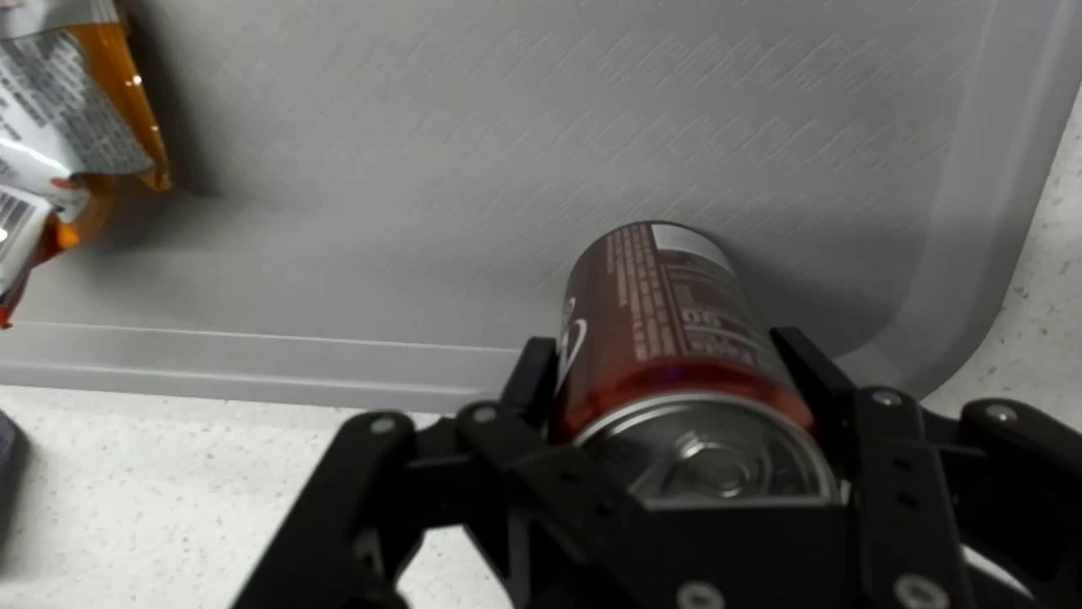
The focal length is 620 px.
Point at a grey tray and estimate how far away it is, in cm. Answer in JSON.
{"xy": [418, 140], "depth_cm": 20.2}
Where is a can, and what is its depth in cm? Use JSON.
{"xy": [681, 407], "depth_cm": 11.8}
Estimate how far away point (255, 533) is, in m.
0.29
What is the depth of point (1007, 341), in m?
0.22
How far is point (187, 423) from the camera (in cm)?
26.5
